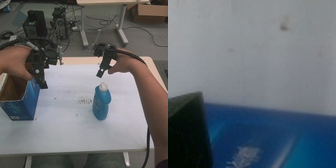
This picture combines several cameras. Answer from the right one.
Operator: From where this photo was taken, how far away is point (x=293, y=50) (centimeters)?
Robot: The depth is 32.0 cm.
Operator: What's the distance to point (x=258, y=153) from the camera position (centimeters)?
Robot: Estimated at 25.3 cm.
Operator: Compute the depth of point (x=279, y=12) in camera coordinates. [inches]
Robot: Looks like 12.3 in.
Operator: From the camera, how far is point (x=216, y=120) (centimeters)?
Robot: About 31.5 cm.
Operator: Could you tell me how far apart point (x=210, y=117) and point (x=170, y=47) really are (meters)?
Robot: 0.086 m or so.
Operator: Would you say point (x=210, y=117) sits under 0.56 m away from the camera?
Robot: yes
